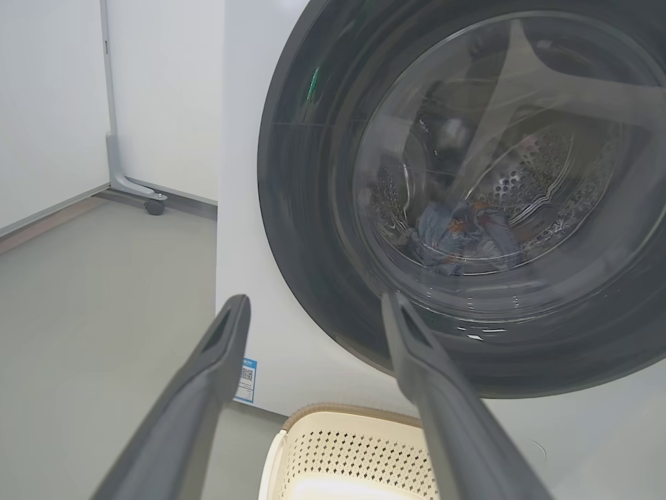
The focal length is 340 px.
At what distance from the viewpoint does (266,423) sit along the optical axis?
0.509 meters

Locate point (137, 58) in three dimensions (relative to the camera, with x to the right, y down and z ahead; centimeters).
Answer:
(-45.4, -44.5, 72.9)

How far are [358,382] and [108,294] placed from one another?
523 mm

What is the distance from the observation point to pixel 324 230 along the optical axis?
0.340m

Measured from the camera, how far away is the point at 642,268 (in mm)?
324

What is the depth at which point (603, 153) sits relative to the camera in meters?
0.296

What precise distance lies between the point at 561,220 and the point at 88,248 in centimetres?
87.5

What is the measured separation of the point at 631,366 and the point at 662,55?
28.6 centimetres

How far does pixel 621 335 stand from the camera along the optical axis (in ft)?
1.141

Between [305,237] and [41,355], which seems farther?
[41,355]

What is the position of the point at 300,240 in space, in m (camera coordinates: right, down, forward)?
(-0.033, -0.010, 0.338)

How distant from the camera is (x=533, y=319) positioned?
1.227 ft

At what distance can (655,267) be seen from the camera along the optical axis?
31.9cm

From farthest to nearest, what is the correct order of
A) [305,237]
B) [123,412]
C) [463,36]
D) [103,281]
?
[103,281], [123,412], [305,237], [463,36]

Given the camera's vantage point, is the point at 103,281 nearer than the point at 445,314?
No

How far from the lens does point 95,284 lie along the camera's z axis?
0.651m

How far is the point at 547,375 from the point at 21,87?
977mm
